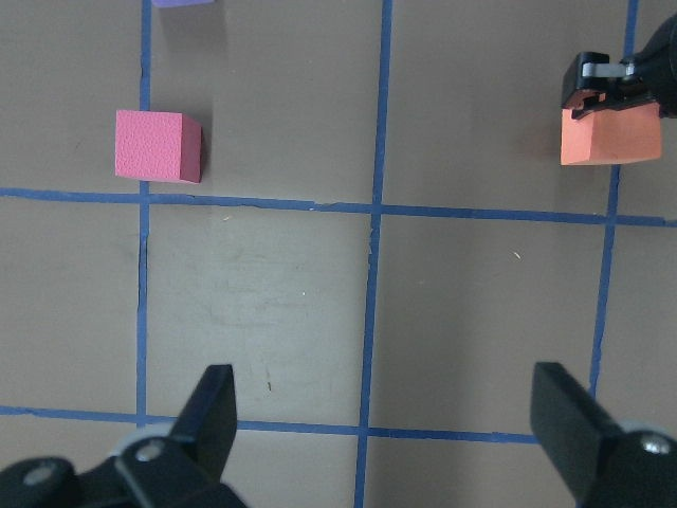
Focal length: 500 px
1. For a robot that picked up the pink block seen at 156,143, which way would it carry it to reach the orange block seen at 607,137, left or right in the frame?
Right.
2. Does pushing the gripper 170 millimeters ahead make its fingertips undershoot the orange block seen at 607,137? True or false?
True.
